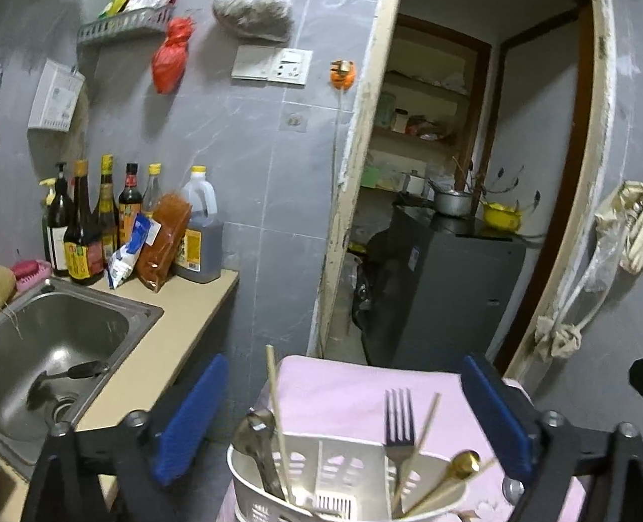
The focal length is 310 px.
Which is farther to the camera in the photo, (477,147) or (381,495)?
(477,147)

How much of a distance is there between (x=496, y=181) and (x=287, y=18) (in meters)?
1.47

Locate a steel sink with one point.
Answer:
(34,345)

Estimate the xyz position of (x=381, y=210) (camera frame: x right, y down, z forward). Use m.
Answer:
(0.387, -0.325, 1.954)

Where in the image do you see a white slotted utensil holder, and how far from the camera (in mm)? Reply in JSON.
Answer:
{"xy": [345, 500], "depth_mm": 247}

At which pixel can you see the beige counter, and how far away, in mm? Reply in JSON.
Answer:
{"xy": [175, 320], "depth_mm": 515}

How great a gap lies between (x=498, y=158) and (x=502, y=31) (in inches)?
37.89

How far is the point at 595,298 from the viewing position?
0.64 m

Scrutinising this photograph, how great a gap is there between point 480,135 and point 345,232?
151.8cm

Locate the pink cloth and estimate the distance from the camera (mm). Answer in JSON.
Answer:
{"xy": [350, 387], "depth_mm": 435}

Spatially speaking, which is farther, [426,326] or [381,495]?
[426,326]

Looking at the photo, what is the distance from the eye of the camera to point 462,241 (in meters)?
1.08

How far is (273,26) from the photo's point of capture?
50.2 cm

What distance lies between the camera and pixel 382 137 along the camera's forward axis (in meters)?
1.87

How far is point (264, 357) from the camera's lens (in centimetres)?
84.2

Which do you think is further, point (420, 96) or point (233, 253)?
point (420, 96)

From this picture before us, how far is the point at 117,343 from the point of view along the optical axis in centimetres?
49.8

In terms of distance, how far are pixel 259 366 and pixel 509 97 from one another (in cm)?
185.1

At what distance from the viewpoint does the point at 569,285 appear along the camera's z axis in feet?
2.38

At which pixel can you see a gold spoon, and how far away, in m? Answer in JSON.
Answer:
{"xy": [459, 466], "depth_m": 0.189}

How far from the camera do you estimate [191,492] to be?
2.501 ft

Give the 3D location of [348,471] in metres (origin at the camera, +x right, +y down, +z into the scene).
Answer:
(0.021, 0.192, 0.234)

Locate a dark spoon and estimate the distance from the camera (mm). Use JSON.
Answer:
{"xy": [259, 446], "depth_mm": 186}
